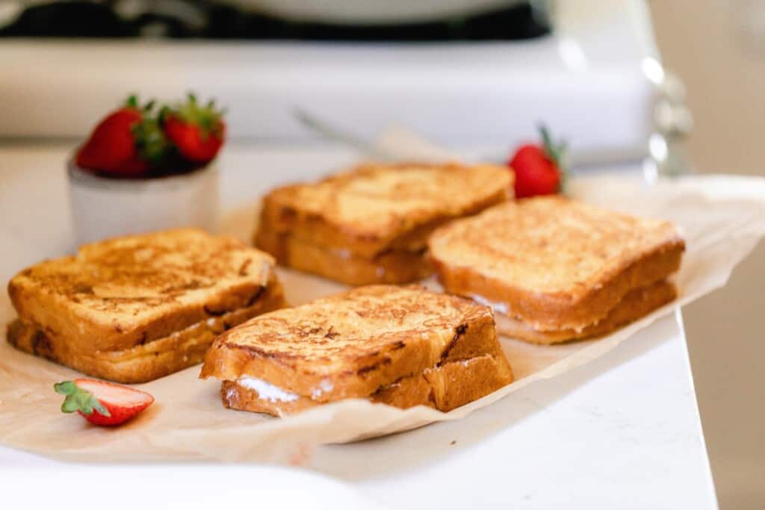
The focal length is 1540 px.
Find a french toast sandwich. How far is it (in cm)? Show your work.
Location: (361, 352)
Endpoints: (202, 365), (499, 345)
Apparent size = √((499 - 202)² + (365 - 345)²) = 298 px
Physical size ≈ 12.8 cm
Depth = focal length × physical size / apparent size = 1540 × 12.8 / 298 = 66.1 cm
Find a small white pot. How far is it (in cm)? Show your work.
Location: (140, 203)
Endpoints: (72, 206), (217, 198)
Apparent size = √((217 - 72)² + (206 - 198)²) = 145 px
Physical size ≈ 7.8 cm
Depth = focal length × physical size / apparent size = 1540 × 7.8 / 145 = 82.8 cm
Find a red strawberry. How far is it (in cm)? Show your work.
Location: (101, 401)
Endpoints: (56, 392), (151, 405)
Apparent size = √((151 - 56)² + (405 - 392)²) = 96 px
Physical size ≈ 4.0 cm
Depth = focal length × physical size / apparent size = 1540 × 4.0 / 96 = 64.2 cm
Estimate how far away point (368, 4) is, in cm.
106.5
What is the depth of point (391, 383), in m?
0.644
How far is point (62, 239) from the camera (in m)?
0.870
